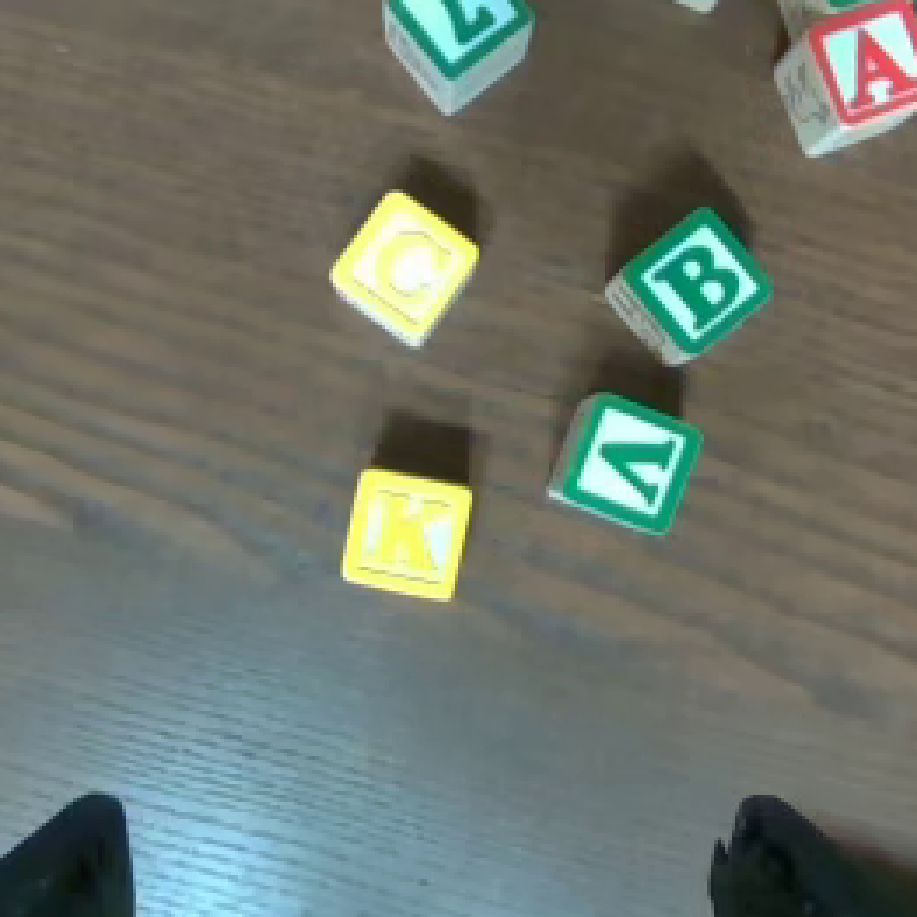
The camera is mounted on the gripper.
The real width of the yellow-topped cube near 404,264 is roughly 3.0 cm.
